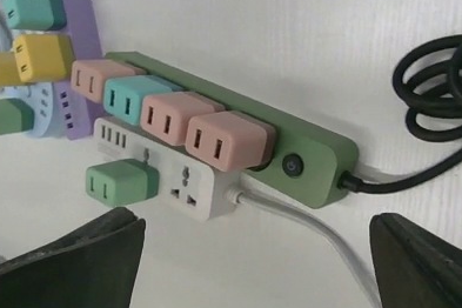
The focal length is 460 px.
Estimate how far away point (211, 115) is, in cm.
29.8
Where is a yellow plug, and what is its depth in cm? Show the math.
Location: (45, 55)
Opposite edges: (16, 59), (73, 56)
Size in the image = √((73 - 16)² + (59 - 56)²) = 57 px
True size ≈ 4.8 cm
Depth = focal length · true size / size in the image = 460 · 4.8 / 57 = 38.7 cm
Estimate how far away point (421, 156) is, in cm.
28.1
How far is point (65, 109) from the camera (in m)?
0.463
